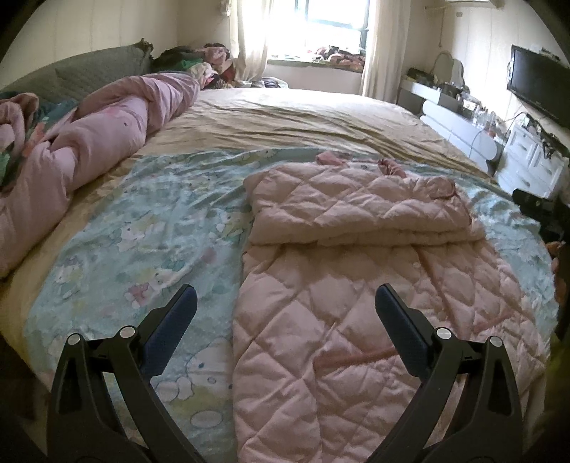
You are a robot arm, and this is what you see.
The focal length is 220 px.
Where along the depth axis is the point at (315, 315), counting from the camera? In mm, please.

234 mm

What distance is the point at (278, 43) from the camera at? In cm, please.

223.6 cm

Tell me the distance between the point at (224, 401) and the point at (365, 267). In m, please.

0.254 m

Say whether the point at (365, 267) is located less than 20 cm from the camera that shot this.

No

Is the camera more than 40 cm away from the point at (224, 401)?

No

